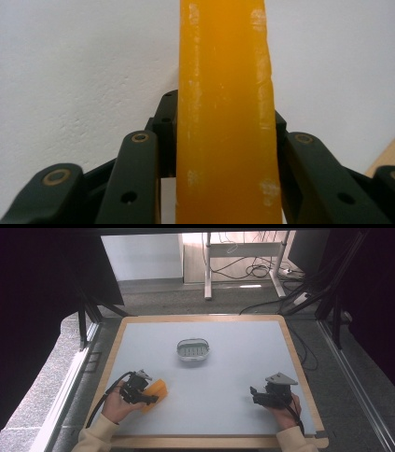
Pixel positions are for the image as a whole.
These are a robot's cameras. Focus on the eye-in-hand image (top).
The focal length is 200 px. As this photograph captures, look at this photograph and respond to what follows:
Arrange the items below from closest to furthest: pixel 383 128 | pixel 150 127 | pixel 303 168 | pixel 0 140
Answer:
pixel 303 168 → pixel 150 127 → pixel 0 140 → pixel 383 128

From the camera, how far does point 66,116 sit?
5.04 inches

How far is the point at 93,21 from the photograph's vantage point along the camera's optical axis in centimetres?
13.8

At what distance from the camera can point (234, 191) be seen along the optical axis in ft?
0.22

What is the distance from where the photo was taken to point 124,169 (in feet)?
0.20

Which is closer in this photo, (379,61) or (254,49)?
(254,49)

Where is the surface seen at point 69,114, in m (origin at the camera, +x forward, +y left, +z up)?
(0.128, 0.082, -0.001)

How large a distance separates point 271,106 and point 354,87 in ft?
0.42

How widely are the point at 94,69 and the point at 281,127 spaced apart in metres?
0.12

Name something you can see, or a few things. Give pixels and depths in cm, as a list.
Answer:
- orange bar (226,116): 7.1 cm

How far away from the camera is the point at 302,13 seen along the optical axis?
159 mm

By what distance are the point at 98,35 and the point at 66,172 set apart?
0.355 ft

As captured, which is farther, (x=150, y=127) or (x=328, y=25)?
(x=328, y=25)

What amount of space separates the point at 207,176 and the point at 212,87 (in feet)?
0.10

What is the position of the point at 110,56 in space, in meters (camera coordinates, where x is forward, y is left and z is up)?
(0.136, 0.059, 0.038)

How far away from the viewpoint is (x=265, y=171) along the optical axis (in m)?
0.07

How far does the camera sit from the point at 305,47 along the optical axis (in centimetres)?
15.5

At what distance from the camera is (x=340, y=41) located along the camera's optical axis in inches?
6.28
